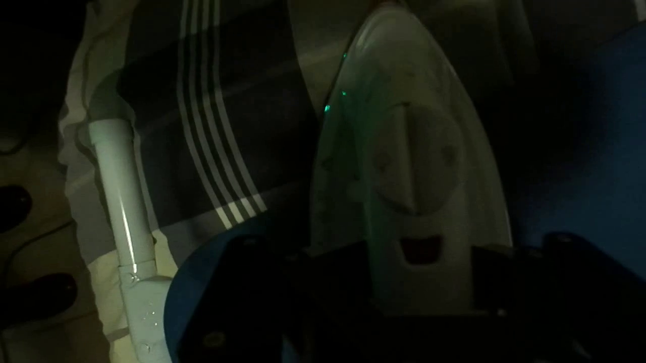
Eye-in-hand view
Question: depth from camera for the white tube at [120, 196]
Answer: Approx. 11.9 inches.

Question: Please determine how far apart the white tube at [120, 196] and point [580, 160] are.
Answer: Approx. 12.8 inches.

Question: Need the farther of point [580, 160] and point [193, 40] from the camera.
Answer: Point [193, 40].

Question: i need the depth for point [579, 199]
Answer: Approx. 8.4 inches.

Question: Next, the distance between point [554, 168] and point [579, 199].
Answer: Approx. 0.9 inches.

